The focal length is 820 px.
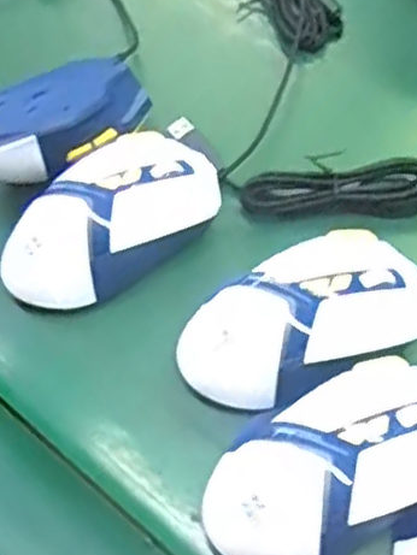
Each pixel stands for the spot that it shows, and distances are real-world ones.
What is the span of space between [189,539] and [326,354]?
105mm

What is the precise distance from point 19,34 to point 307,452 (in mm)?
398

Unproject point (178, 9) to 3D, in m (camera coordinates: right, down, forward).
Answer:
(-0.021, -0.184, 0.589)

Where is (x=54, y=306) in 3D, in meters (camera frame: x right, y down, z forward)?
(-0.080, 0.015, 0.428)

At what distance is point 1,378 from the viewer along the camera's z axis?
42.0 cm

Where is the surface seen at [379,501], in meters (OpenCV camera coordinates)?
(0.070, 0.092, 0.330)

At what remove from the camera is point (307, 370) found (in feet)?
1.234

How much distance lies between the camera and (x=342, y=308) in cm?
38.4

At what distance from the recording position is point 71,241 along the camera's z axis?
0.417 m

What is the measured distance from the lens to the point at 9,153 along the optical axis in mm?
435

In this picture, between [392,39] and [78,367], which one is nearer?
[78,367]

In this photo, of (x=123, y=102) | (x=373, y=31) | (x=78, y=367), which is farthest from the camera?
(x=373, y=31)

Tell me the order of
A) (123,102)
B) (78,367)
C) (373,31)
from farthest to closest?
(373,31), (123,102), (78,367)

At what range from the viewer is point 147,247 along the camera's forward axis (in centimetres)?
43.3

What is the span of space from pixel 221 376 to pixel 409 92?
33.5 cm

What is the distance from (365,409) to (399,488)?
0.036 metres

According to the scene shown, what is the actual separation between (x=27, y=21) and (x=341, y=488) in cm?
42.3

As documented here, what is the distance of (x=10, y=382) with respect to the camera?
0.419m

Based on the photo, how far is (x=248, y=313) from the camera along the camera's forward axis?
0.387m

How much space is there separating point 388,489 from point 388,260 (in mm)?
126

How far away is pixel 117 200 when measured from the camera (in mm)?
422

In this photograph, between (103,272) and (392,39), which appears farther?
(392,39)

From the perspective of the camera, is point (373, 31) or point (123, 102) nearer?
point (123, 102)
